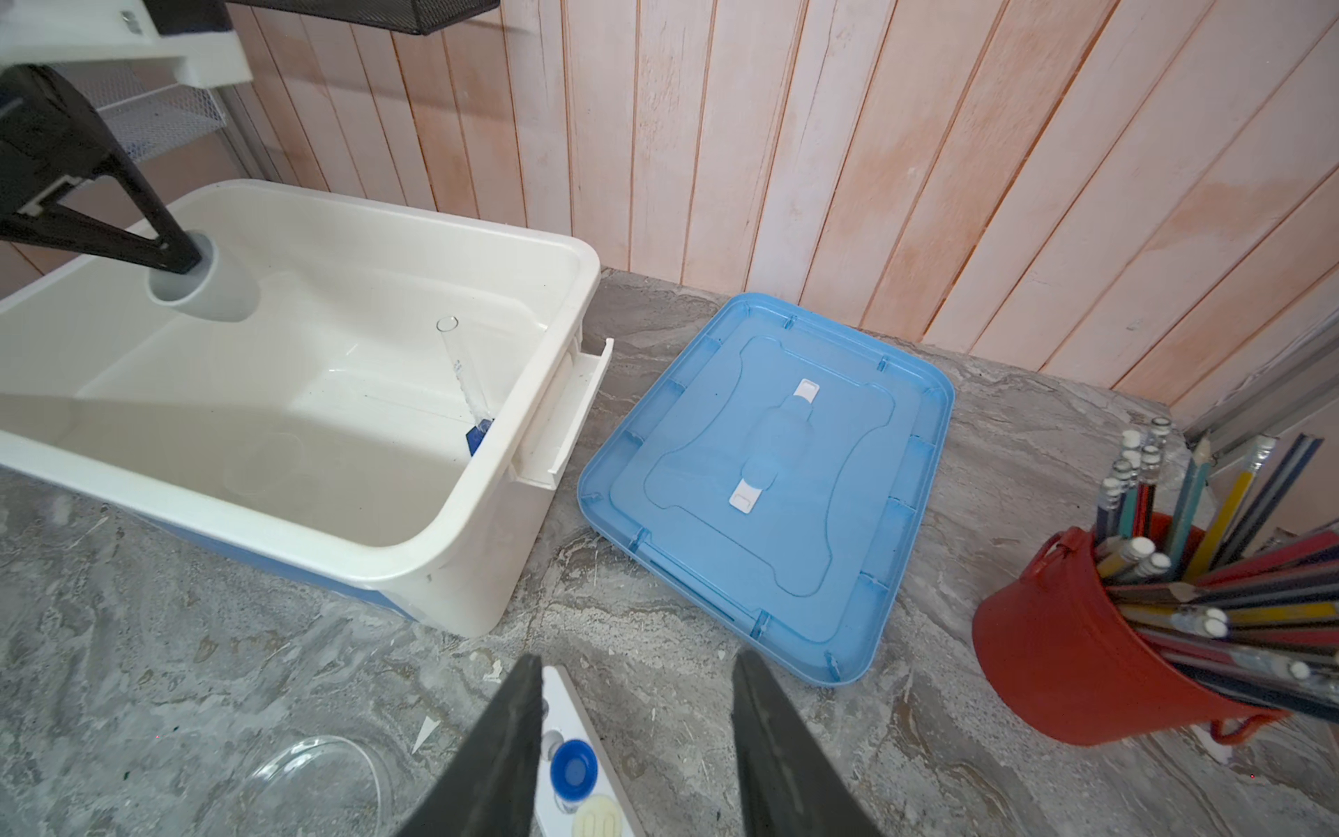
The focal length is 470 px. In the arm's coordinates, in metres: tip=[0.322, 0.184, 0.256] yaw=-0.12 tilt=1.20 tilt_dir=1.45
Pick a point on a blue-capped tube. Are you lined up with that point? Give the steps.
Blue-capped tube: at (574, 768)
Going straight down, the gripper lands at: (633, 796)
Gap right in the image ≈ -0.019 m
Gap up in the image ≈ -0.004 m
Image right, in the arm's axes = (cos(yaw), sin(yaw)) = (cos(-0.12), sin(-0.12)) = (0.993, -0.120)
Image up, in the arm's axes = (-sin(yaw), cos(yaw)) = (0.120, 0.993)
Move = gap right × image right + gap up × image up = -0.019 × (0.993, -0.120) + (-0.004) × (0.120, 0.993) = (-0.019, -0.002) m
Target = tip + move = (0.322, 0.184) + (-0.019, -0.002) = (0.303, 0.182) m
Distance to move = √((-0.019)² + (-0.002)²) = 0.019 m
Lined up (within 0.02 m)? 0.019 < 0.02, so yes
